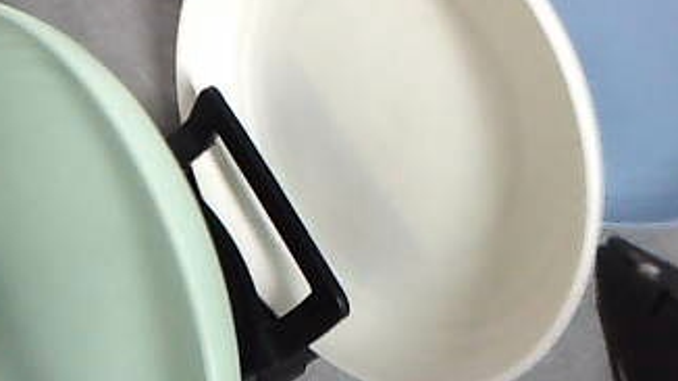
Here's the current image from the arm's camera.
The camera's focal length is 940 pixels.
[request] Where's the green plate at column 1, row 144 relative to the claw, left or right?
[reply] left
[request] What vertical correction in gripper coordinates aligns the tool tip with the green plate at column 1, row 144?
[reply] down 6.0cm
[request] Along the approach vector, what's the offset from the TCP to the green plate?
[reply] approx. 17.9cm
